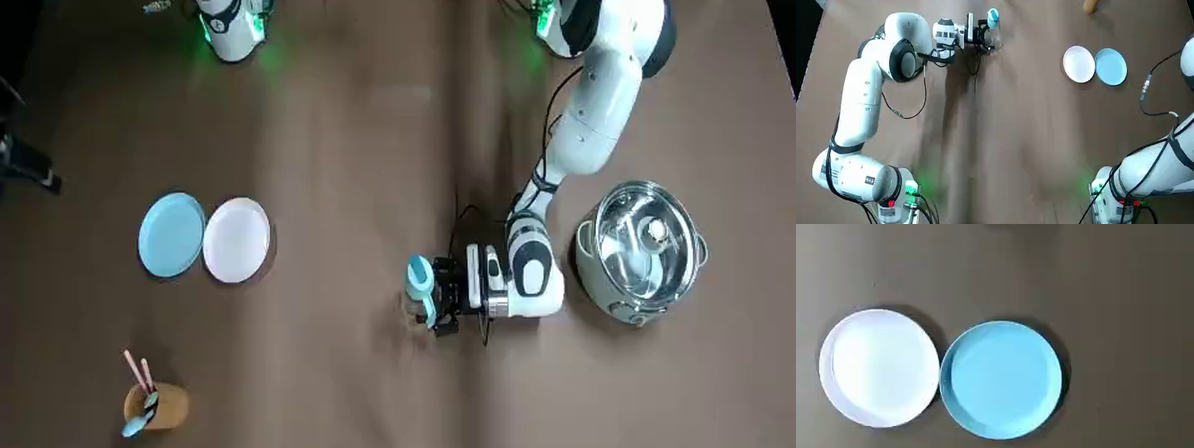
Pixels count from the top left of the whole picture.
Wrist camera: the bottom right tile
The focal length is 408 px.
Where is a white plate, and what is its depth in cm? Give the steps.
Location: (880, 368)
Endpoints: (819, 368), (939, 368)
Apparent span = 939 - 819 = 120 px
Actual span ≈ 18.5 cm
Distance = focal length · actual span / apparent span = 408 · 18.5 / 120 = 62.9 cm
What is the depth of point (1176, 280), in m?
0.59
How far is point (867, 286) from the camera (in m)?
0.62
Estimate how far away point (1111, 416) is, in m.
0.63
